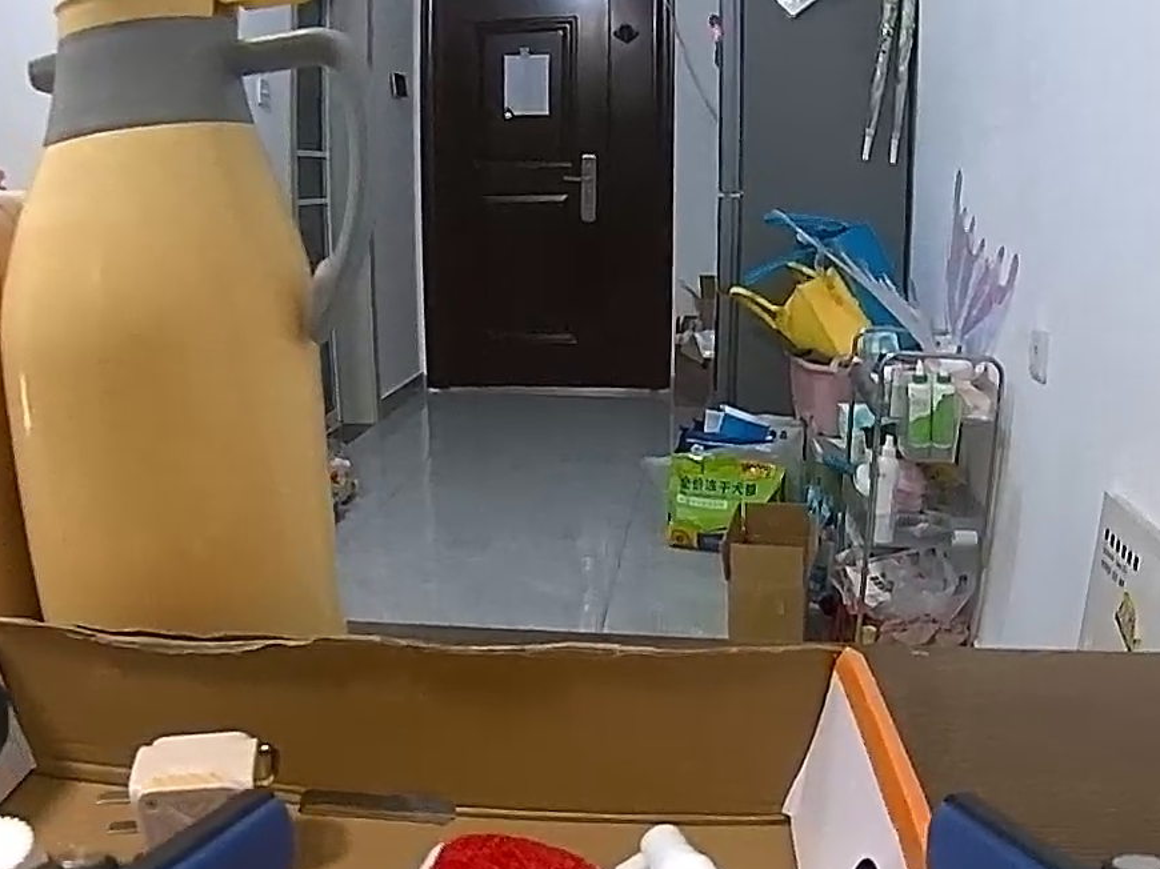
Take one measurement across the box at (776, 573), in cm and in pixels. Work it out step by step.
True span: about 17.4 cm
Edges: (724, 573), (808, 573)
Span in pixels = 808 - 724 = 84 px
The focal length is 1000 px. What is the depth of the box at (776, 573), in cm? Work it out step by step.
Distance from the camera = focal length * true span / span in pixels = 1000 * 17.4 / 84 = 207.1 cm
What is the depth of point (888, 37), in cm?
245.5
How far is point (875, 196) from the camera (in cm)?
263.5
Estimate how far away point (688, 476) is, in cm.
264.2
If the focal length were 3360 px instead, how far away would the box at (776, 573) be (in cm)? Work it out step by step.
Distance from the camera = focal length * true span / span in pixels = 3360 * 17.4 / 84 = 696.0 cm
